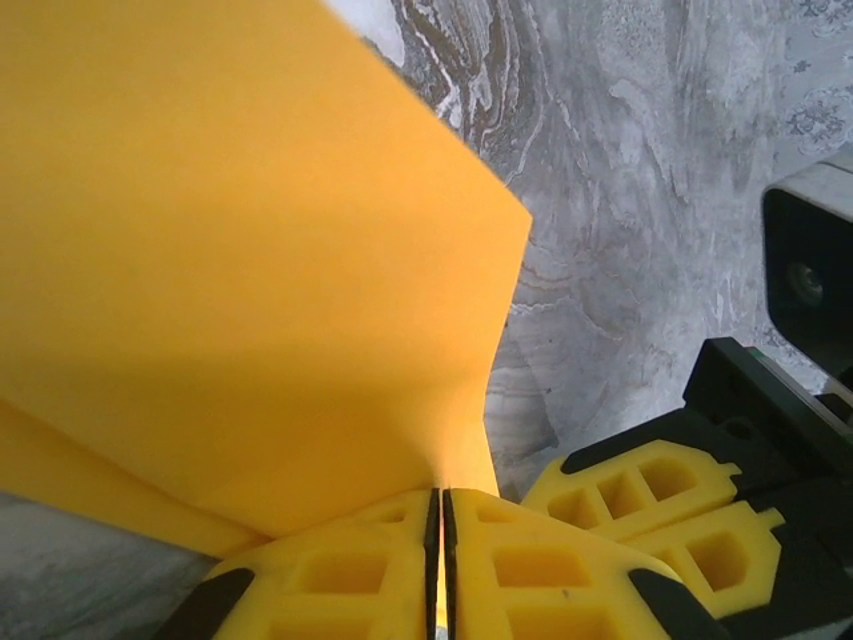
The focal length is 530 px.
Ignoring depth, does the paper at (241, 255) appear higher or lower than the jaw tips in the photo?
Higher
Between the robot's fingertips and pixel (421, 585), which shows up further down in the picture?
Pixel (421, 585)
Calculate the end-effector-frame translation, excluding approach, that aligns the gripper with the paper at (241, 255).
Left 0.9 inches, up 2.1 inches
